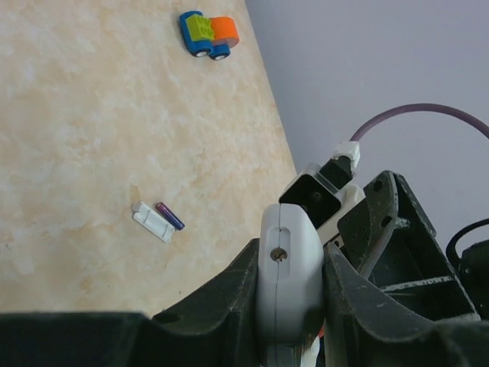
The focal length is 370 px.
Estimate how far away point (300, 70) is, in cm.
79.7
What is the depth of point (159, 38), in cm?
49.8
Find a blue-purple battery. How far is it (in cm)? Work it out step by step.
Position in the image: (170, 215)
Edge pixels: (156, 203), (182, 229)
Span in the image = √((182 − 156)² + (229 − 203)²) = 37 px
Real span ≈ 4.5 cm
Depth = focal length × real span ÷ span in the image = 370 × 4.5 ÷ 37 = 45.0 cm
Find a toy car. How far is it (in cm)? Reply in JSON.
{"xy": [208, 32], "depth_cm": 53.7}
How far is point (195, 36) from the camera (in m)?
0.528
